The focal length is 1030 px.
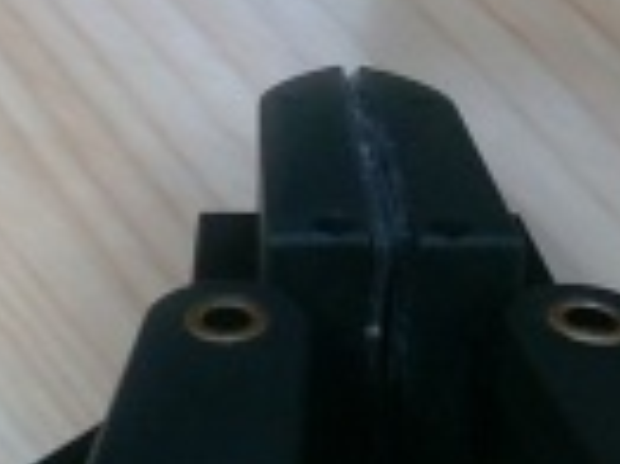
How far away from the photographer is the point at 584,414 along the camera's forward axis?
0.065 meters

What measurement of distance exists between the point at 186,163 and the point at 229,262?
0.031 metres

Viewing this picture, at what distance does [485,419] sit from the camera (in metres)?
0.080

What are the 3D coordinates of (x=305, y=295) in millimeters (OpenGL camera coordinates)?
(0, -5, -78)

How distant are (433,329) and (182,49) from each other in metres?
0.058

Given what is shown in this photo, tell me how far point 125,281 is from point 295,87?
31 millimetres

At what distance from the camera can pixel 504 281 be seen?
0.078m

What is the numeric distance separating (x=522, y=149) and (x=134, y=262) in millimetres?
46

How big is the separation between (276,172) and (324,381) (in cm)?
1.7

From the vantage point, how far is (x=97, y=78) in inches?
4.71

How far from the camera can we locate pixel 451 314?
7.8cm

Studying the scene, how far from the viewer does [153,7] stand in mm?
124

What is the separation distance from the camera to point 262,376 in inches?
2.65

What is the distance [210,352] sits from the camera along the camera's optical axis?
69mm

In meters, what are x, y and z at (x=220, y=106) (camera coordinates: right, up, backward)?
(-0.011, 0.015, -0.119)

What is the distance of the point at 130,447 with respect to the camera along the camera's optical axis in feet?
0.201

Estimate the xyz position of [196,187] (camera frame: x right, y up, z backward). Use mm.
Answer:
(-13, 5, -116)
